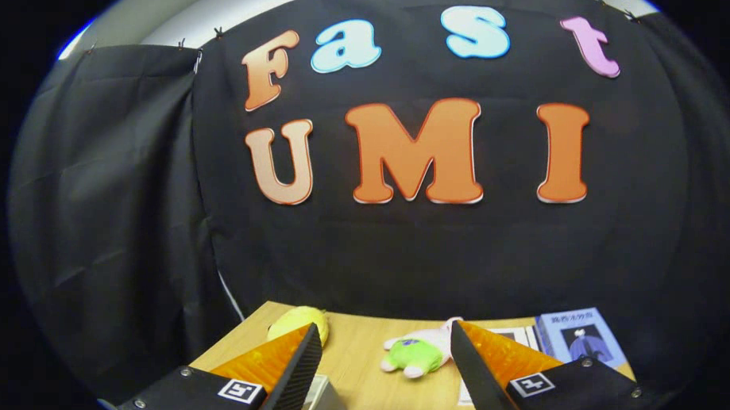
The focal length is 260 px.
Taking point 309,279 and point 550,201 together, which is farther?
point 309,279

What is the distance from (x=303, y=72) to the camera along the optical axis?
0.761 meters

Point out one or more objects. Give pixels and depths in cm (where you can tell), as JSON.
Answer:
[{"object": "white paper", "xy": [515, 335]}, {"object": "yellow toy", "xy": [297, 319], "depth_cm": 57.4}]

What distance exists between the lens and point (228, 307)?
98.6 centimetres

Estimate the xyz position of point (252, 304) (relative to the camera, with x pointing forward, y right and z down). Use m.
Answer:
(1.041, -0.530, 0.513)

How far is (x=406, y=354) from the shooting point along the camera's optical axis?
437 mm

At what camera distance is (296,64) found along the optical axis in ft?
2.510

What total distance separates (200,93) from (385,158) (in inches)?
39.80

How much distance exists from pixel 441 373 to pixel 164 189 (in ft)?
3.940

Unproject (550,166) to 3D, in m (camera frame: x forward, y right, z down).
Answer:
(0.560, 0.487, -0.128)

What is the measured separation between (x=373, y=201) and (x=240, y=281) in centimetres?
75.9

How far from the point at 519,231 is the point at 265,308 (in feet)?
2.792

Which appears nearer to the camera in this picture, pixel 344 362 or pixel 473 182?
pixel 344 362

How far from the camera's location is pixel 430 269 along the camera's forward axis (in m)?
0.740

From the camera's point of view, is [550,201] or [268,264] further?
[268,264]

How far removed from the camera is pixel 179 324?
0.752 meters

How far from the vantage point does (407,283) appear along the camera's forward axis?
2.540ft

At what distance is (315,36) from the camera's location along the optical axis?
72.0 cm
